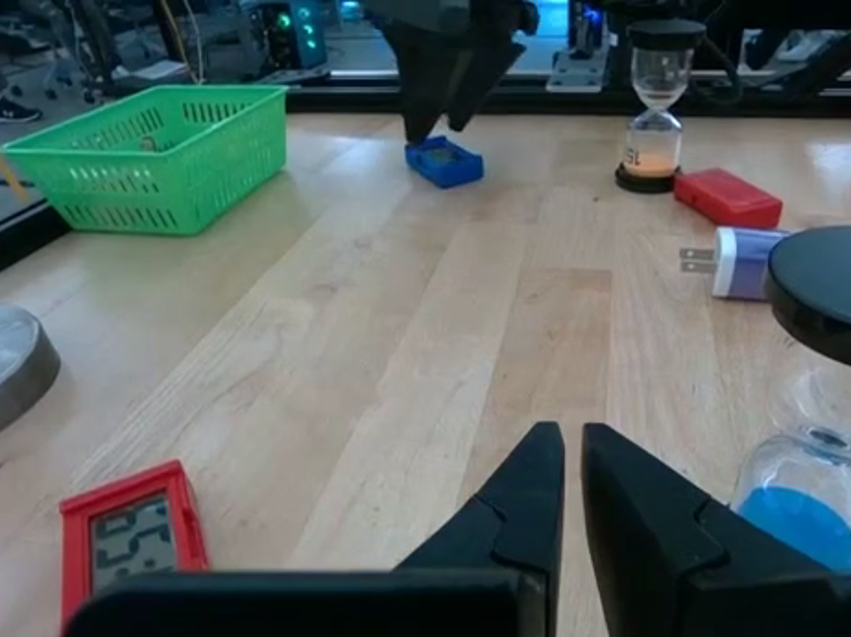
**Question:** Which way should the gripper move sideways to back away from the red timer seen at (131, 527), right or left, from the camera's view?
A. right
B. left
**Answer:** A

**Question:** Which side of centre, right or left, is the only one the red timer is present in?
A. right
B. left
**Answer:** B

